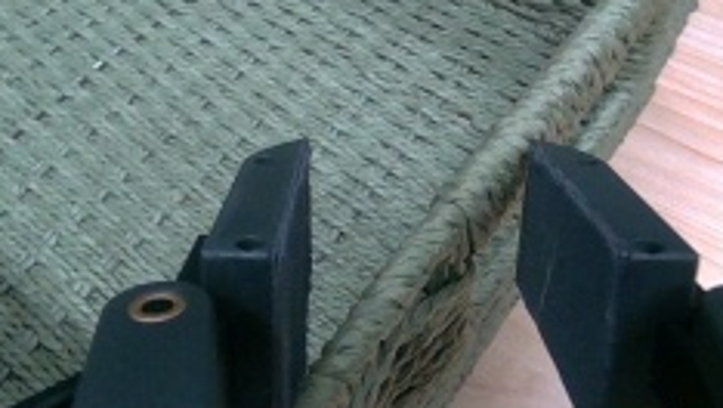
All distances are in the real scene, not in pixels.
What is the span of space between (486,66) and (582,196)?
194 millimetres

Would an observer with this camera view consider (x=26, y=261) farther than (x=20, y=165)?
No

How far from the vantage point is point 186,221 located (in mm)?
228

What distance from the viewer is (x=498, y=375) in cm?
20.1

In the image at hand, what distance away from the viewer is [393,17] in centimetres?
28.4

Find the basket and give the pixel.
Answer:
(563, 63)

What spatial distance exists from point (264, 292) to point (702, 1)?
0.290m

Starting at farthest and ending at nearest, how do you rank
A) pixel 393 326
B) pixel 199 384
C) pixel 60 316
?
pixel 60 316 → pixel 393 326 → pixel 199 384

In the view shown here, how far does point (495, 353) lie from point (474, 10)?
0.152m

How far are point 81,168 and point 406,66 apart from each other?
129 mm

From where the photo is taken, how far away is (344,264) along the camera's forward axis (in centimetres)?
21.8

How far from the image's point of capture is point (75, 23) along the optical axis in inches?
11.29

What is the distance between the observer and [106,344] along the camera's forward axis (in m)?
0.064

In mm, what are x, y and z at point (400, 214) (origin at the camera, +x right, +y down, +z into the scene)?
(13, 3, 229)

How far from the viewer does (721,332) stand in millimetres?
66

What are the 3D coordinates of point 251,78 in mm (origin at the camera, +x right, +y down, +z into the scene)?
(-44, -50, 265)

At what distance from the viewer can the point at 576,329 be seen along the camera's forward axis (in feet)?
0.272

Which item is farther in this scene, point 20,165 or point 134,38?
point 134,38
